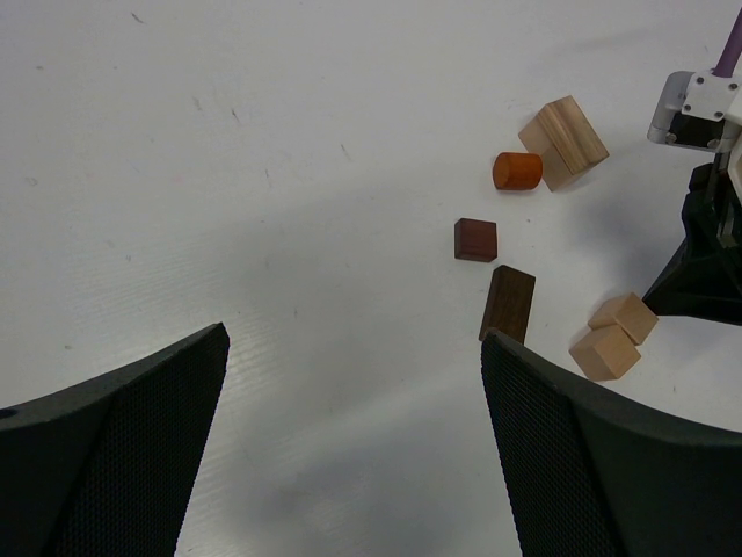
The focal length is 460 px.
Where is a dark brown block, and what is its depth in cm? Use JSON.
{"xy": [511, 287], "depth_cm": 34.0}
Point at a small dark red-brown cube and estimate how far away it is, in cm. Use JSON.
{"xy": [475, 237], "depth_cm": 34.6}
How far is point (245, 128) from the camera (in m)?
0.34
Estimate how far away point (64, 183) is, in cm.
30.3
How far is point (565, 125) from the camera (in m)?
0.36
